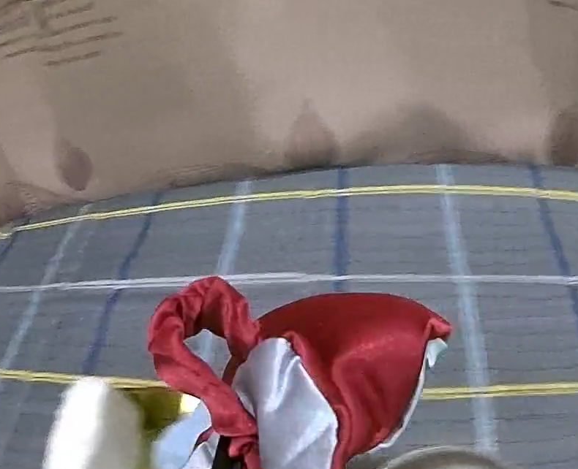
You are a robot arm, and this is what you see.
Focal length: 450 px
Is the spot at (365, 108) in front of the spot at (47, 153), as seen from the camera?
A) No
B) Yes

B

Is the spot at (473, 174) in front of the spot at (90, 336), as seen from the camera?
A) Yes
B) No

B

Is the spot at (320, 126) in front of the spot at (350, 437), as seen from the camera?
A) Yes
B) No

B

Is the spot at (195, 50) nearer than 200 mm to the camera or not?
A) No
B) Yes

A

